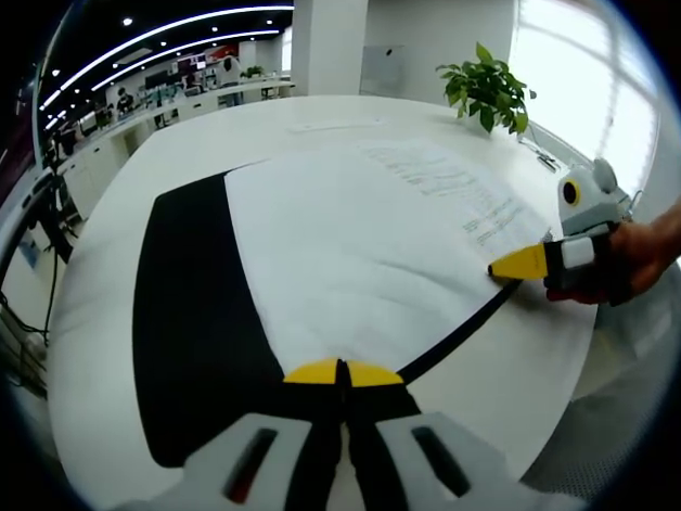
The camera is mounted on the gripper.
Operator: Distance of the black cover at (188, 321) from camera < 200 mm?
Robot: yes
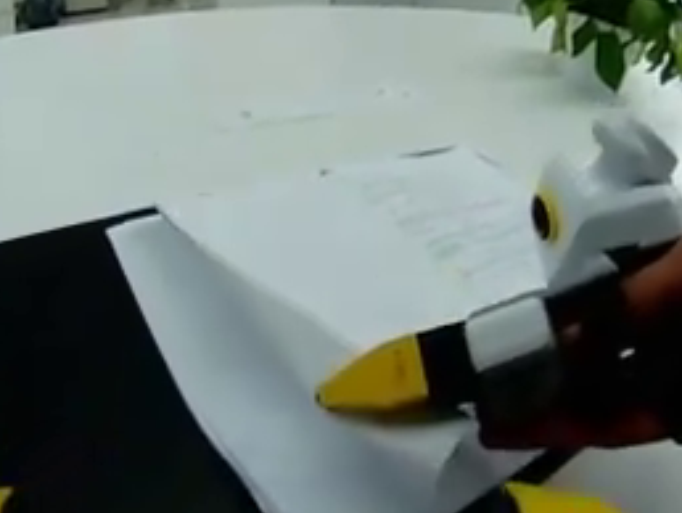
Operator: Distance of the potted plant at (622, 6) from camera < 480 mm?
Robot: no
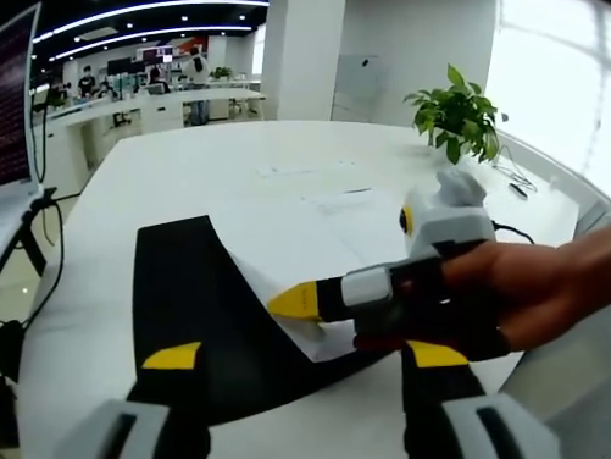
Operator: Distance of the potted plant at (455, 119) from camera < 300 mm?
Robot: no
